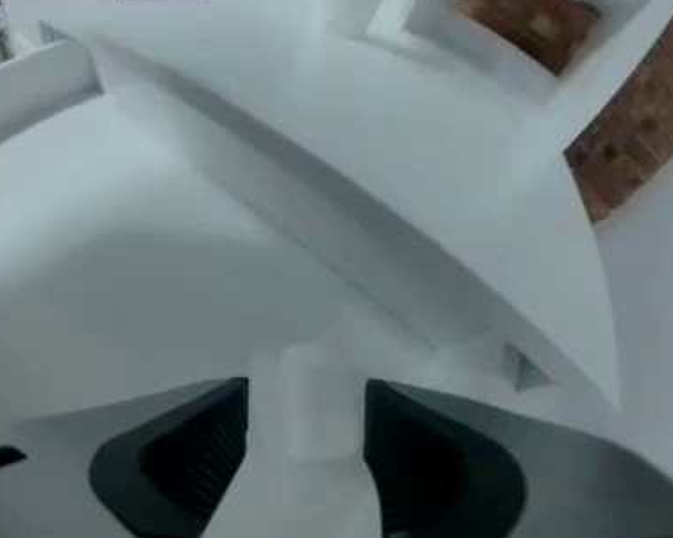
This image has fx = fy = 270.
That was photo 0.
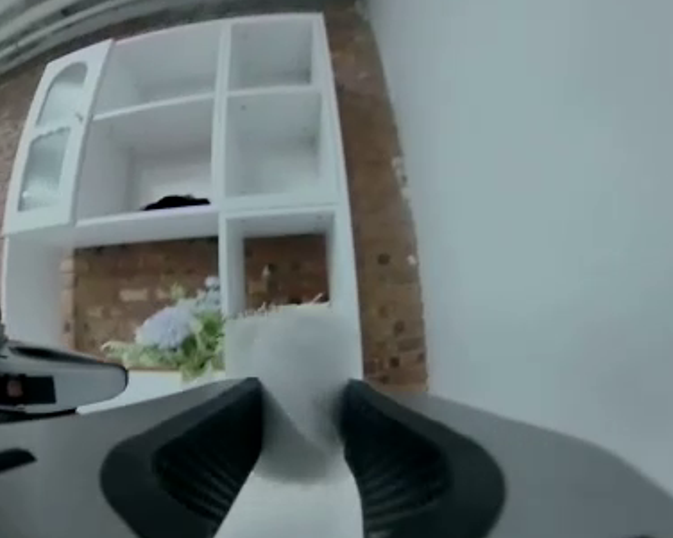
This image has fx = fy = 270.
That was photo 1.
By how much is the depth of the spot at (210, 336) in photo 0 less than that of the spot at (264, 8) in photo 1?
0.793 meters
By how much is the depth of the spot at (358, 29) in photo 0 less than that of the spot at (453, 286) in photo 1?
0.518 meters
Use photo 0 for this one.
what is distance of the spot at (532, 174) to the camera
approx. 0.186 meters
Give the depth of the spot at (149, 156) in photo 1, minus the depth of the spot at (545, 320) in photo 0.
0.648 meters
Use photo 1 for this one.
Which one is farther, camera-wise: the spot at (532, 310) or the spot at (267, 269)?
the spot at (267, 269)
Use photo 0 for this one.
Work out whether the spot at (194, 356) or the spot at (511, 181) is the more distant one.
the spot at (511, 181)
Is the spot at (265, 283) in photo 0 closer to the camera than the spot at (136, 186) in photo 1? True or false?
true
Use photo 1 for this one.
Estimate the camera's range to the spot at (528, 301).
approx. 0.475 meters
